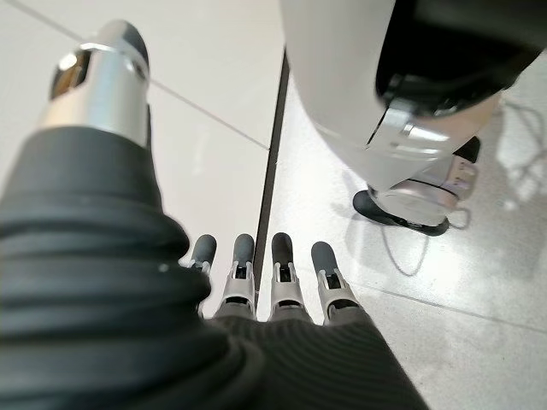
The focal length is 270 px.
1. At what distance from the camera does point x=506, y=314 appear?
460 millimetres.
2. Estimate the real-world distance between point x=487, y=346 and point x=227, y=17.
716 millimetres.
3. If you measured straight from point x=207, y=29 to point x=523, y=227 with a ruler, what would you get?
634 millimetres.
